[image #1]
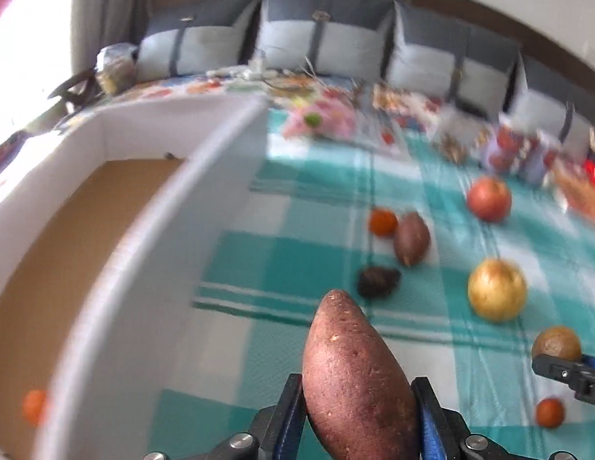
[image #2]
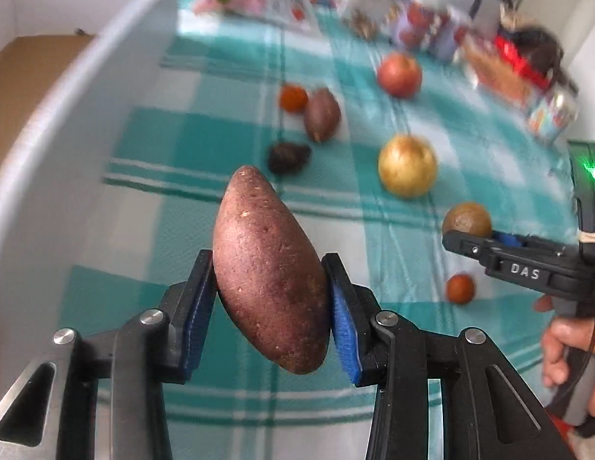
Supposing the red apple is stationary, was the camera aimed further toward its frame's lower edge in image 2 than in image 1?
Yes
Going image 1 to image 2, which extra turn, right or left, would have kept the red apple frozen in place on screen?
Left
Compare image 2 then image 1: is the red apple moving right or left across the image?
Right
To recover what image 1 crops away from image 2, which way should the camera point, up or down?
Down
